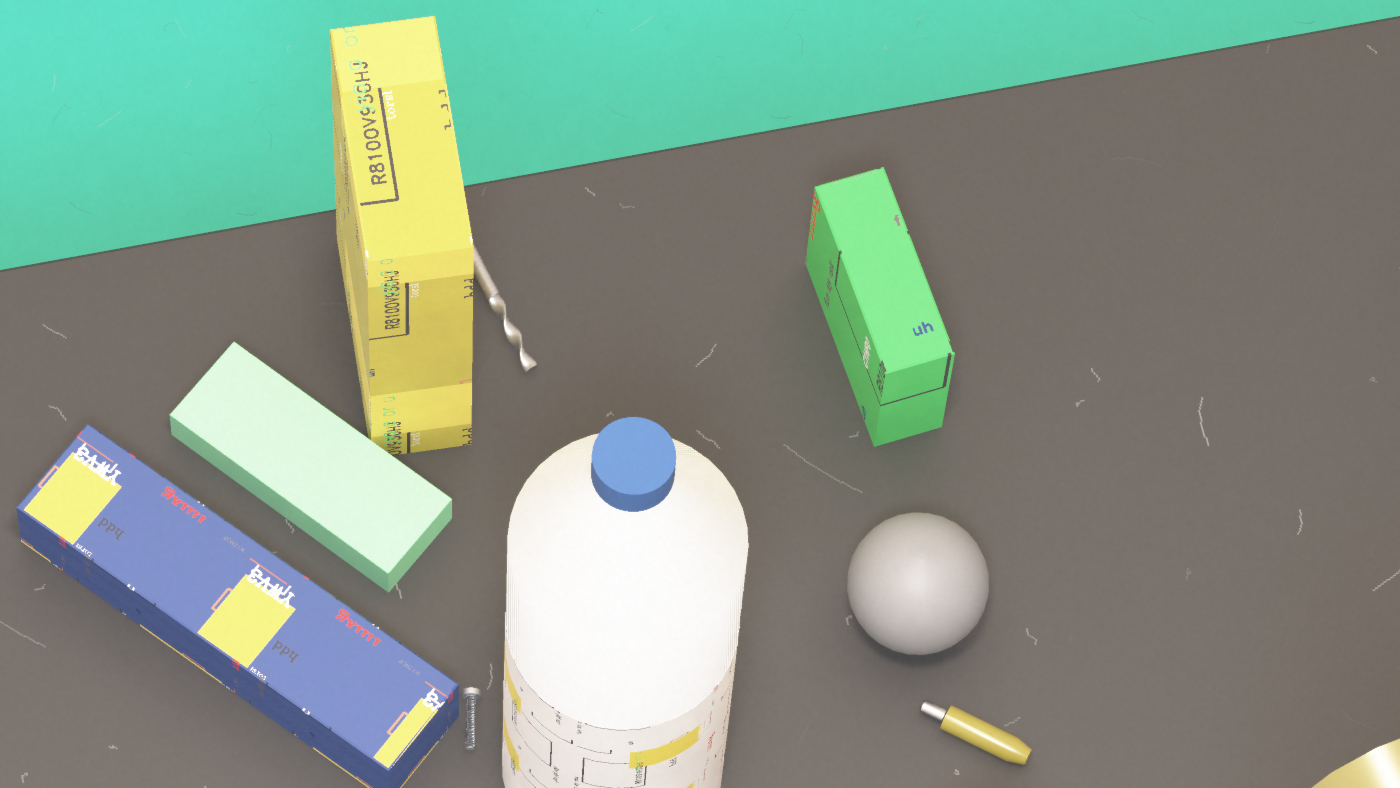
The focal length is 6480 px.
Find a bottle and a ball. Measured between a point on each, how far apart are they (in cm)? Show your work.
Bottle: at (622, 615), depth ≈ 233.8 cm
Ball: at (918, 583), depth ≈ 255.7 cm
Difference in the image plane ≈ 11.4 cm
Depth difference = 255.7 − 233.8 = 21.9 cm
Straight-line distance = √(difference in the image plane² + depth difference²) = √(11.4² + 21.9²) = 24.7 cm
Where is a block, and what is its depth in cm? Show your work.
Pixel: (311, 466)
Edges: (197, 383), (424, 549)
Span in the image = √((424 − 197)² + (549 − 383)²) = 281 px
Physical span ≈ 11.5 cm
Depth = focal length × physical span ÷ span in the image = 6480 × 11.5 ÷ 281 = 265.2 cm
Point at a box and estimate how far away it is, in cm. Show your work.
Pixel: (879, 306)
Edges: (832, 182), (925, 430)
Span in the image = √((925 − 832)² + (430 − 182)²) = 265 px
Physical span ≈ 11.1 cm
Depth = focal length × physical span ÷ span in the image = 6480 × 11.1 ÷ 265 = 271.4 cm
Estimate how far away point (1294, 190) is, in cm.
269.3
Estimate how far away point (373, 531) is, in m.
2.594
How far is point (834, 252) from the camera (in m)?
2.603
